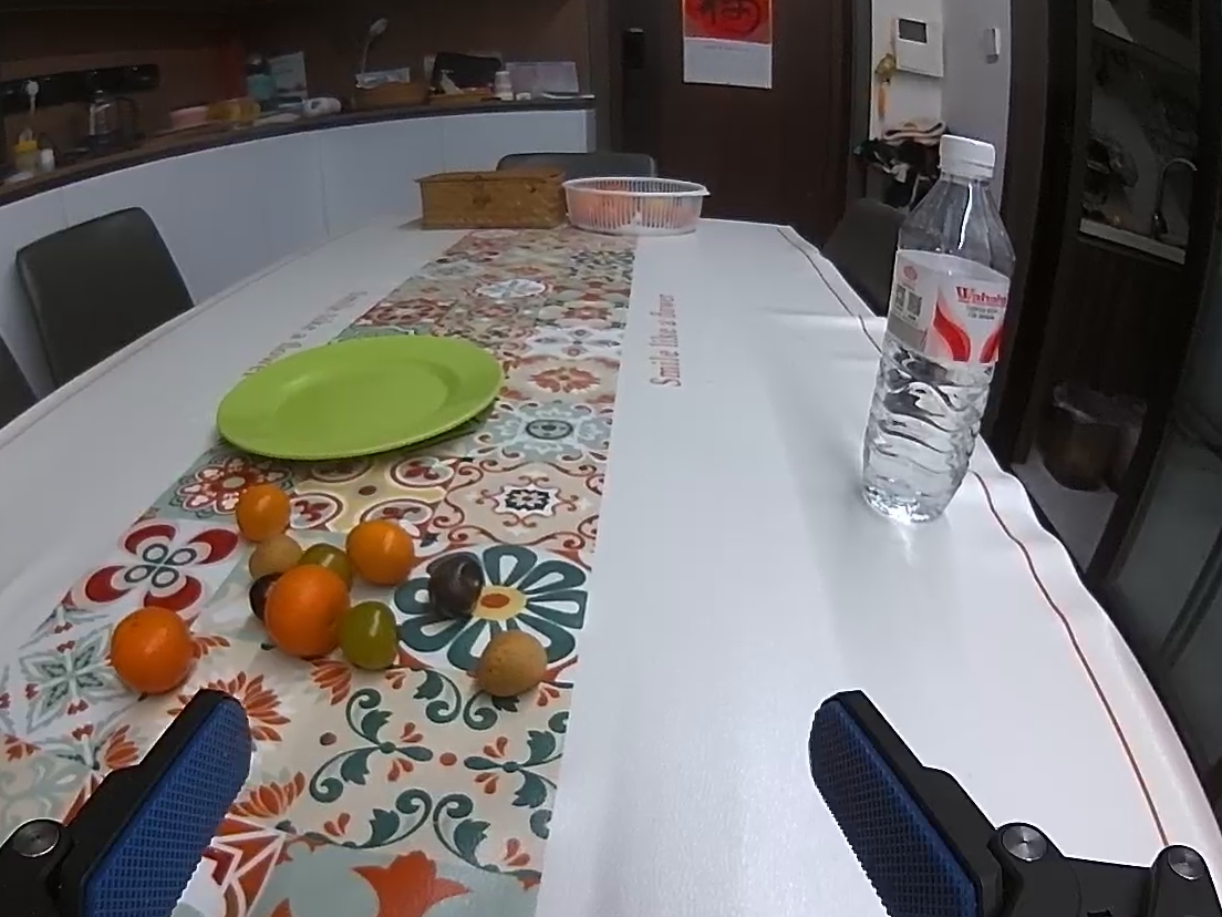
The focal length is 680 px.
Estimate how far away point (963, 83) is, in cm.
159.2
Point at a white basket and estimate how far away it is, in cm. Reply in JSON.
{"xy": [603, 205], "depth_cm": 109.1}
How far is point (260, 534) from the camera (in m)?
0.36
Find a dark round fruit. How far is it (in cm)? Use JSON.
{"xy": [455, 579], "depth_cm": 30.4}
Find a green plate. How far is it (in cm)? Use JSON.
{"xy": [363, 394], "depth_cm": 52.4}
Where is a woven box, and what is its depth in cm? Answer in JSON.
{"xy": [523, 195], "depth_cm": 112.6}
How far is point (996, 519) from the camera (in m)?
0.36
